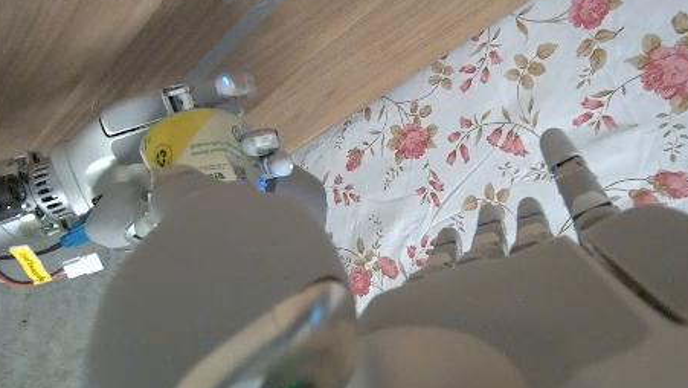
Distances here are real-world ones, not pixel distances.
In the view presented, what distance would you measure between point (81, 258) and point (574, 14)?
562mm

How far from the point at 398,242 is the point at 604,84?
0.35 metres

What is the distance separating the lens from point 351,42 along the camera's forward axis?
423 millimetres

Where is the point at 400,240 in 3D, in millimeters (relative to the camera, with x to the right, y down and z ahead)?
(96, 69, 555)

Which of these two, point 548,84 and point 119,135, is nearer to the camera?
point 119,135

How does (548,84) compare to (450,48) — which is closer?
(548,84)

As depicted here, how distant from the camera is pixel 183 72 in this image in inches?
16.07

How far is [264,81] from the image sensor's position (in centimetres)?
45.7

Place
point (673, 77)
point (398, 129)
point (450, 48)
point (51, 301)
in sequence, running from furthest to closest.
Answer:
point (51, 301), point (398, 129), point (450, 48), point (673, 77)

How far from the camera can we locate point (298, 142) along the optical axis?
647mm

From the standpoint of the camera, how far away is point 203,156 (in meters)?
0.21

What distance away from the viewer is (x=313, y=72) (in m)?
0.46

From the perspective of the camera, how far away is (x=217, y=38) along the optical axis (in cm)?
37.3

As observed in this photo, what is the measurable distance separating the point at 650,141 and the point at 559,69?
13.1 cm

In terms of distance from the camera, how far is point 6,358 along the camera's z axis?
25.93 inches

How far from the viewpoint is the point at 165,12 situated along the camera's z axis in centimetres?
33.2

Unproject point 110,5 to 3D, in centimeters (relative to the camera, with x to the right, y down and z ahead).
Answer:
(-19.9, -15.1, 31.4)

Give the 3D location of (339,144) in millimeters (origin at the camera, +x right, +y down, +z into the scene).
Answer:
(-5, -88, 643)

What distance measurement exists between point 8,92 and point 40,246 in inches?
8.43

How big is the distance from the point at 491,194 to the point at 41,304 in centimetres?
81.5

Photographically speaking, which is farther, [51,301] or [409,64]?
[51,301]

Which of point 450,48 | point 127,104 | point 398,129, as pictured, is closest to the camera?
point 127,104

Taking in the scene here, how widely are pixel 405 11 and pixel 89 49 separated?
0.33 m
